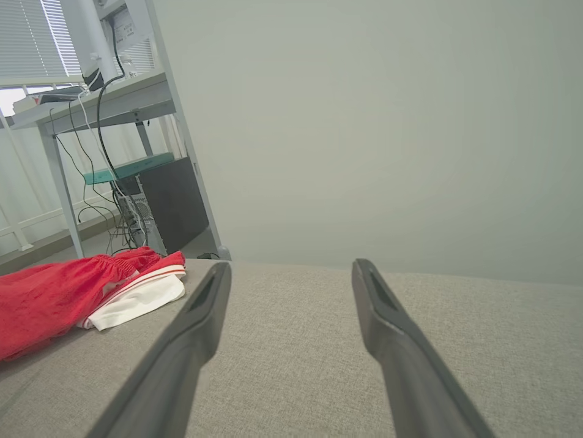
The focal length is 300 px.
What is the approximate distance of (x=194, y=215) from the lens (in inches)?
75.24

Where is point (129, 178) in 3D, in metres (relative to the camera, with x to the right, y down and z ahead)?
(-0.773, -0.192, 1.451)

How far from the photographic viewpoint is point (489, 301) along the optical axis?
0.308m

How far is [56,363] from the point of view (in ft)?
1.036

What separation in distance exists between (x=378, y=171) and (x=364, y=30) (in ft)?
0.838

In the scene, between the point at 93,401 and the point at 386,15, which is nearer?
the point at 93,401

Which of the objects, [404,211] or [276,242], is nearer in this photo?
[404,211]

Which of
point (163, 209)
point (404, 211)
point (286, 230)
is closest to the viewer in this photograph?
point (404, 211)

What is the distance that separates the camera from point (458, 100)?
541 mm

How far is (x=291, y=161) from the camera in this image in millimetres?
729

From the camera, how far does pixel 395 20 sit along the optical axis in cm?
54.3

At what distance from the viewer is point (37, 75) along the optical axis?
2228mm

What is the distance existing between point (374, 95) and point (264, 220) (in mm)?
406

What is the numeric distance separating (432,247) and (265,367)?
509 millimetres

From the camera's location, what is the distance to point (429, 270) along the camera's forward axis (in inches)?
26.05

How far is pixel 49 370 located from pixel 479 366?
1.377 feet

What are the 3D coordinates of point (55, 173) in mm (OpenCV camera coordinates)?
(-1128, -220, 1436)

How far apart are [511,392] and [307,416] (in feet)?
0.472

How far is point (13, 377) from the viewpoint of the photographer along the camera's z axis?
12.21 inches

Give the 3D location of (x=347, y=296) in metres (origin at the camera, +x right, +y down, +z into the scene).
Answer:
(0.066, 0.092, 0.353)

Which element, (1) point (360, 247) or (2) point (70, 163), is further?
(2) point (70, 163)

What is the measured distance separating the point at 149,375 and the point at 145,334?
32.7cm

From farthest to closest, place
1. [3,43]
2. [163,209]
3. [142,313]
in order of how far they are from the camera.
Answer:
[3,43] > [163,209] > [142,313]
